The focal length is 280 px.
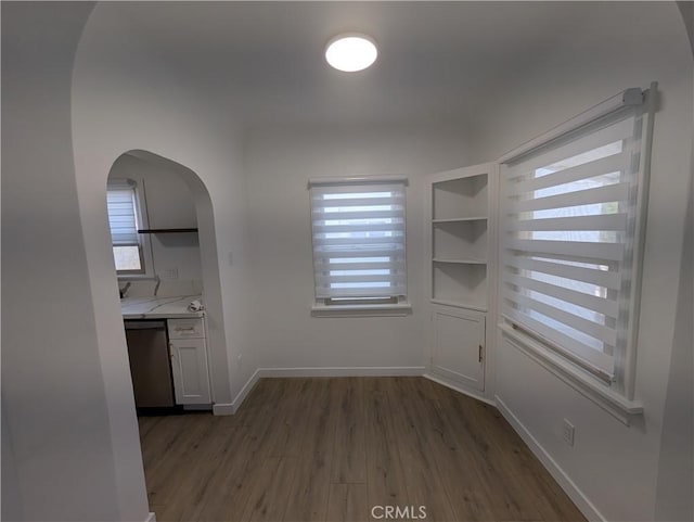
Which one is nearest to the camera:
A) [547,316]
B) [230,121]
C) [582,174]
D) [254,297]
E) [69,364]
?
[69,364]

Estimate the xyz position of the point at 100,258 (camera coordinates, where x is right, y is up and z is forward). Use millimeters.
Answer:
(-1024, 9, 1169)

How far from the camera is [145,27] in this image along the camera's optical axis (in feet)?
4.52

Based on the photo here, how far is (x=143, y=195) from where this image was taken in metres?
2.74

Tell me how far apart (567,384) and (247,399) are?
242 centimetres

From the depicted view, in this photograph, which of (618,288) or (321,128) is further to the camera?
(321,128)

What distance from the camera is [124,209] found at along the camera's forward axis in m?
2.77

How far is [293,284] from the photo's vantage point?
2867 millimetres

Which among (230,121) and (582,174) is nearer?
(582,174)

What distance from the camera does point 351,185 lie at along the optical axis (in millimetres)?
2719

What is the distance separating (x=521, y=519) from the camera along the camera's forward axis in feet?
4.72

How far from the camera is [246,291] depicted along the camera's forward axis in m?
2.72

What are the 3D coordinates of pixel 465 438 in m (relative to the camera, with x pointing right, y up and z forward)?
(0.84, -1.26, 2.00)

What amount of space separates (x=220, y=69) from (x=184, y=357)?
6.93 feet

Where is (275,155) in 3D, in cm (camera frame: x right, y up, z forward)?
(-69, 102, 272)

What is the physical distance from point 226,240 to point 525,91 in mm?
2416

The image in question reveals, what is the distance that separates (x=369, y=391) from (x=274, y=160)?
93.7 inches

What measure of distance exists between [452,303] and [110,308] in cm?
241

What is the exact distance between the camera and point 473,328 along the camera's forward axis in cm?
246

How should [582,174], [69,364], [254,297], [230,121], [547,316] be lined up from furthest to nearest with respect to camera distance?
[254,297] > [230,121] > [547,316] > [582,174] > [69,364]

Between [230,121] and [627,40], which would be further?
[230,121]

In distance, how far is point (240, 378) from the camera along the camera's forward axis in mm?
2537

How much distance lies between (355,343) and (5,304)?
240 cm
